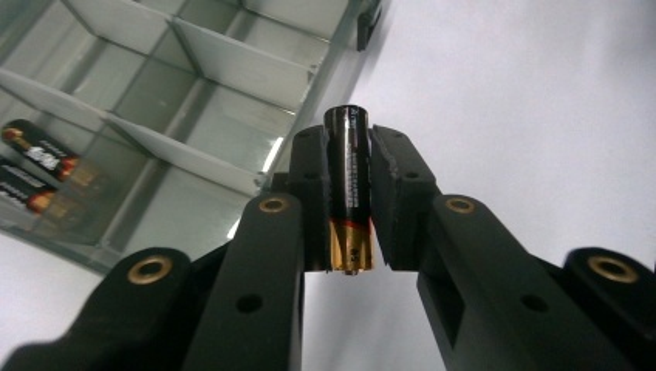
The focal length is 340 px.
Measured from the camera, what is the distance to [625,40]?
200 mm

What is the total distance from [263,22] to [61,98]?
0.351 ft

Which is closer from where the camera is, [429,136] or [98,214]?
[98,214]

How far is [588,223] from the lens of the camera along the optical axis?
16.6 centimetres

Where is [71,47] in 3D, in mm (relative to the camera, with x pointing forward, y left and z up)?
(174, 134, 73)

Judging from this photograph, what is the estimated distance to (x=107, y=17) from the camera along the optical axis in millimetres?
156

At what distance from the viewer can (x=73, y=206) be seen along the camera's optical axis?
0.409ft

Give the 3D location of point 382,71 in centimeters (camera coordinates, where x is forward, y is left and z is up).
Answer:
(18.4, -3.0, 6.3)

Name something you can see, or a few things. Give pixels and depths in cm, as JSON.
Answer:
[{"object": "battery", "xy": [348, 189], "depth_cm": 9.1}]

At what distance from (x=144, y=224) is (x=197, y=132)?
0.165 ft

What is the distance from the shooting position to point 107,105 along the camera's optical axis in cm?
16.8

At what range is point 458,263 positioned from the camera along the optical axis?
0.062 metres

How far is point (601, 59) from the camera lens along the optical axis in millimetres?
196

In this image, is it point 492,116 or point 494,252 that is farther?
point 492,116

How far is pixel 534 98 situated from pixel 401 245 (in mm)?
156

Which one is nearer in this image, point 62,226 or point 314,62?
point 62,226

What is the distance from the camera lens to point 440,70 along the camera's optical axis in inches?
7.35

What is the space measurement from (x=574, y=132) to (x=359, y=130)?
15.2 cm
